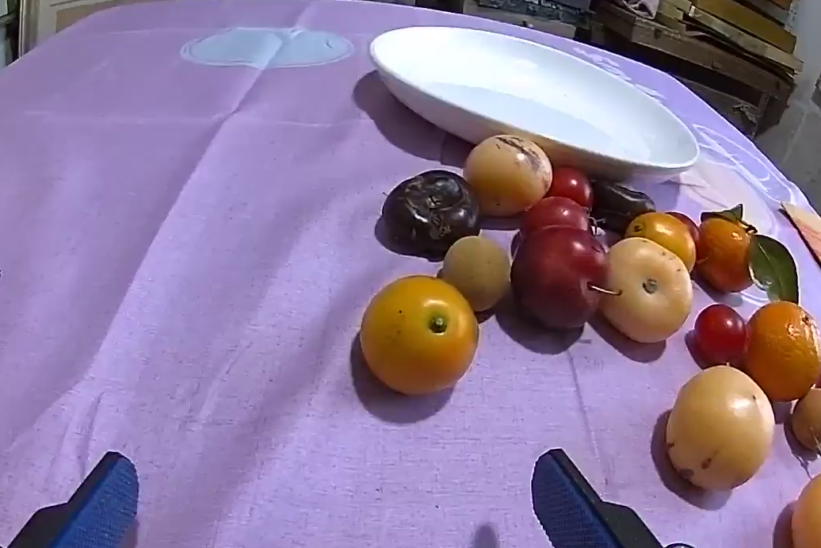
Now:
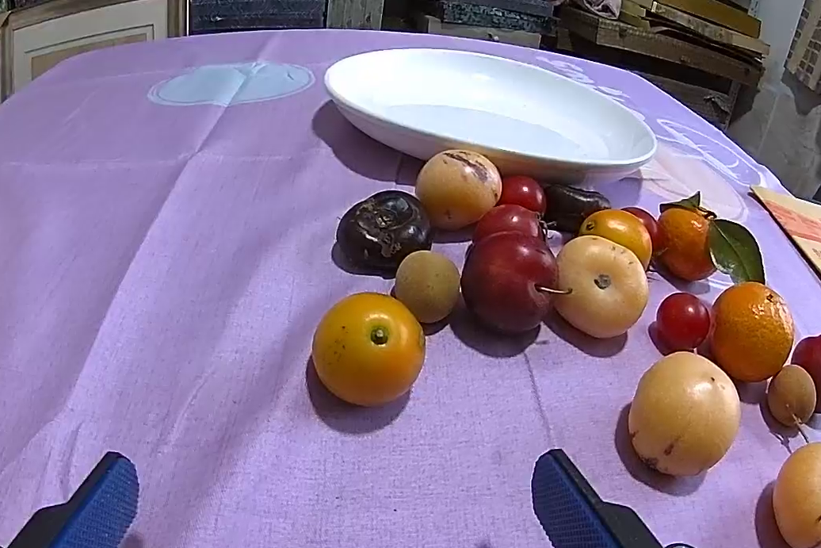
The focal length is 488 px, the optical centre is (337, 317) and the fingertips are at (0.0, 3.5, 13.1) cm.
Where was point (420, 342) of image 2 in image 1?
[475, 333]
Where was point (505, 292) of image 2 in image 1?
[557, 287]
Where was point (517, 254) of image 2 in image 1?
[573, 250]
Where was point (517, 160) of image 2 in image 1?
[567, 152]
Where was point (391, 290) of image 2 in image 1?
[438, 274]
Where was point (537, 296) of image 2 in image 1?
[589, 295]
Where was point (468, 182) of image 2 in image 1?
[521, 170]
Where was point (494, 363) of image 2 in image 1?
[538, 358]
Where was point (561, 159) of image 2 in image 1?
[610, 155]
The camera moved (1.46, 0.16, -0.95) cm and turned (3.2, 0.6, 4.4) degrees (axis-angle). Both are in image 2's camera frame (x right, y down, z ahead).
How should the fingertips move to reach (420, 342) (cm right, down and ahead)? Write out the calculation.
In image 1: (475, 333)
Lens distortion: small
With the camera's turn undone = (475, 333) rotated by (-3.2, -0.6, -4.4) degrees = (472, 350)
Parallax in x = 472 - 420 = 52 px
Pixels from centre = 472 - 337 = 135 px
Depth = (focal length * move right - pixels from centre * move ahead) / parallax = (488 * 1.46 - 135 * (-0.95)) / 52 = (712.48 - (-128.25)) / 52 = 840.73 / 52 = 16.2 cm
Right of the camera = (x - centre x) * depth / focal length = (420 - 337) * 16.2 / 488 = 2.8 cm
Down from the camera = (y - centre y) * depth / focal length = (342 - 317) * 16.2 / 488 = 0.8 cm
From the fingertips = (right, down, depth) - fingertips = (2.8, 0.8, 16.2) - (0.0, 3.5, 13.1) = (2.8, -2.7, 3.1) cm
Between the fingers? no
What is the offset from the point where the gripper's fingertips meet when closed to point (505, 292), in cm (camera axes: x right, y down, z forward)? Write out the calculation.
In image 1: (557, 287)
Lens distortion: too large to triangulate
Depth by eye ~ 17.6 cm
Right of the camera ~ 6.3 cm
Down from the camera ~ -0.9 cm
From the fingertips = (right, down, depth) - fingertips = (6.3, -0.9, 17.6) - (0.0, 3.5, 13.1) = (6.3, -4.4, 4.5) cm
Between the fingers? no
